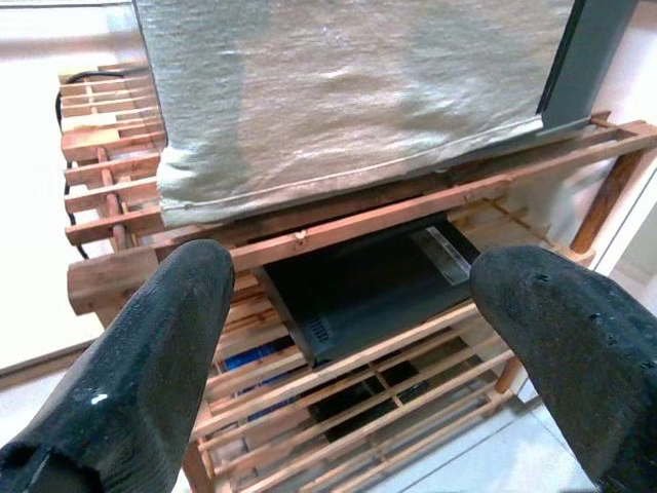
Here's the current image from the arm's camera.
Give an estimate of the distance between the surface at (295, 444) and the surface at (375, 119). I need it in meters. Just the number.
0.472
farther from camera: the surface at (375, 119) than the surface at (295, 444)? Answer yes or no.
No
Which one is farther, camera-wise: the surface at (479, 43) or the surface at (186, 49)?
surface at (479, 43)
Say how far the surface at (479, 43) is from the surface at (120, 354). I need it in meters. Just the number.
0.310
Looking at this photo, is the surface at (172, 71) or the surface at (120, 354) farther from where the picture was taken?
surface at (172, 71)
